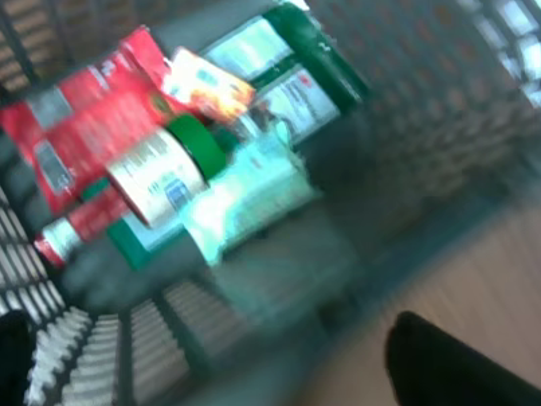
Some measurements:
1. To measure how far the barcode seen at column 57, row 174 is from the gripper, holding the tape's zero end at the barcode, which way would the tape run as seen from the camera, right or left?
Right
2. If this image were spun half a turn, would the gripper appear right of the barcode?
No
